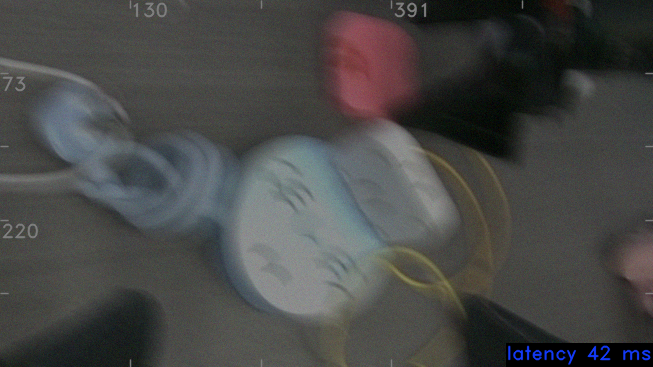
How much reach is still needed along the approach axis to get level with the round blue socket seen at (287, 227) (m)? 0.117
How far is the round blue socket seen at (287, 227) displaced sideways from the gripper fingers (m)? 0.012 to the left
